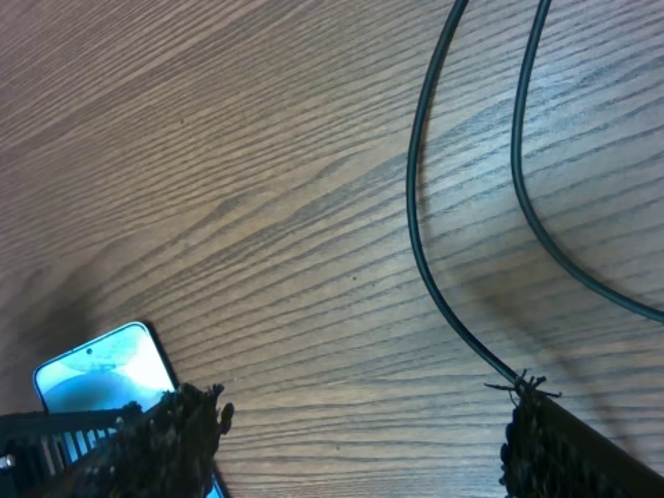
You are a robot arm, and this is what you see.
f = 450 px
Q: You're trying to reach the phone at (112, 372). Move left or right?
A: Left.
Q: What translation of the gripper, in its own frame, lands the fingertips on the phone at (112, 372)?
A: Left by 176 mm; down by 134 mm; forward by 169 mm.
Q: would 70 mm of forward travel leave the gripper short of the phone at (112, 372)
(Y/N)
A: Y.
